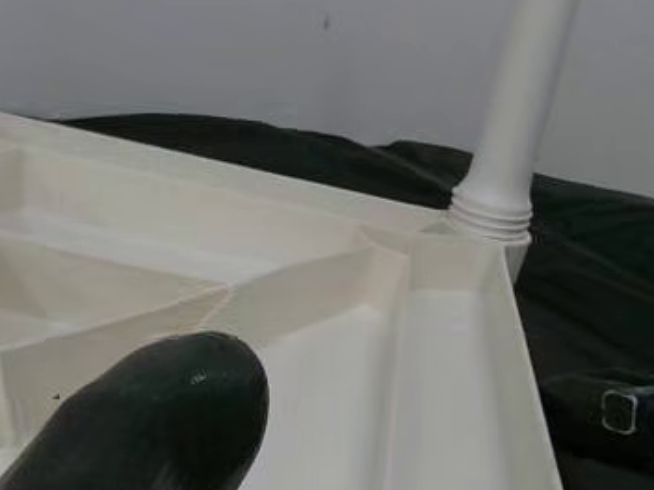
| farther object (the spot at (23, 385) | the spot at (0, 106)) | spot at (0, 106) |
| point-to-point distance the spot at (472, 214)–the spot at (441, 258) (centimeters) | 3.1 |
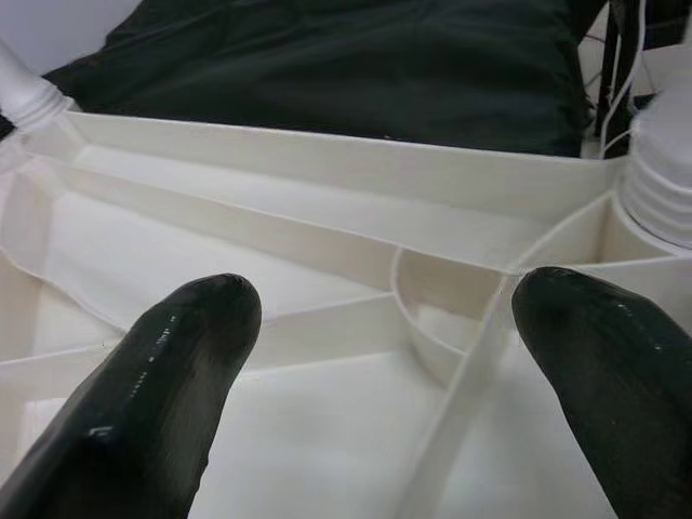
| farther object (the spot at (629, 490) | the spot at (63, 101)) | spot at (63, 101) |
| point-to-point distance the spot at (228, 338)–the spot at (569, 341) (centimeters) | 6.4 |
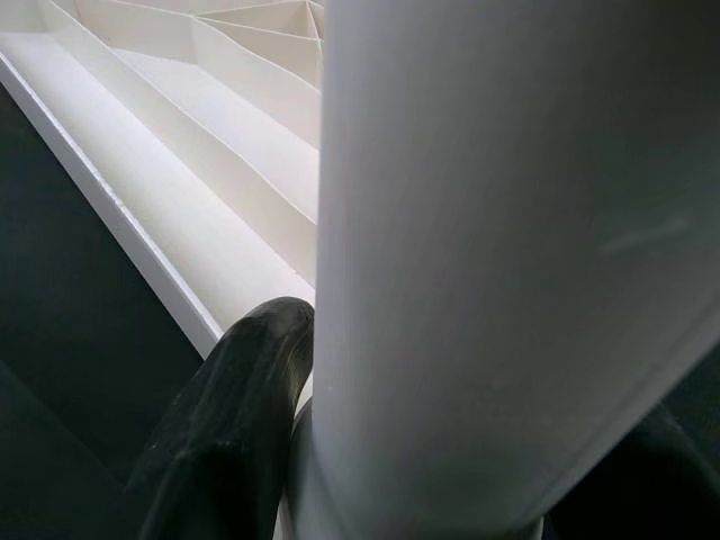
| farther object (the spot at (645, 230) | the spot at (161, 214)) | spot at (161, 214) |
| point-to-point distance the spot at (657, 332)–the spot at (218, 235) (centimeters) | 15.6 |
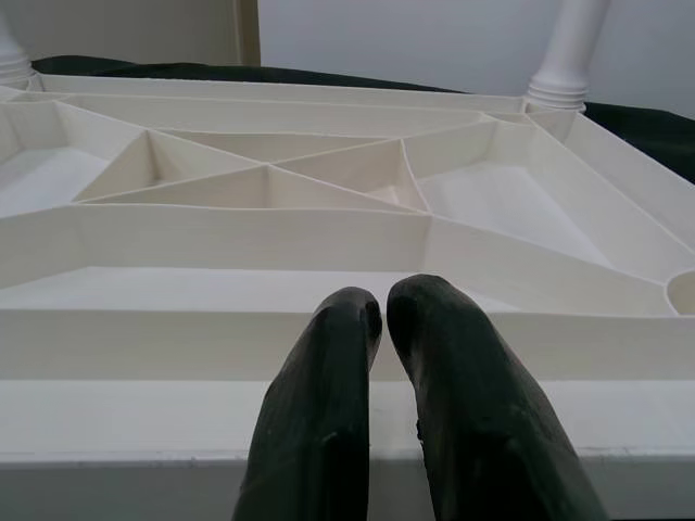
| farther object (the spot at (256, 173) | the spot at (100, 118)) | spot at (100, 118) |
| point-to-point distance the spot at (618, 160)–the spot at (58, 286) (centimeters) | 28.7 |
